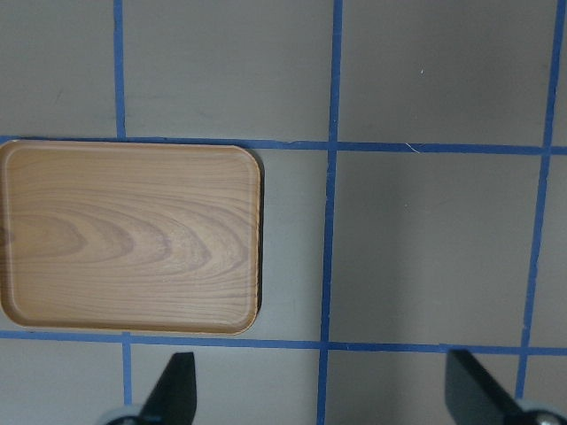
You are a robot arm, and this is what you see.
Measured from the camera, the surface at column 110, row 158 is 18.7in away.
From the lens, the surface at column 525, row 281 is about 19.1in away.
Seen from the camera, the surface at column 329, row 355 lies at a depth of 19.8in.
A string stretched from the surface at column 465, row 173 to the surface at column 337, row 150 would measure 5.9in.
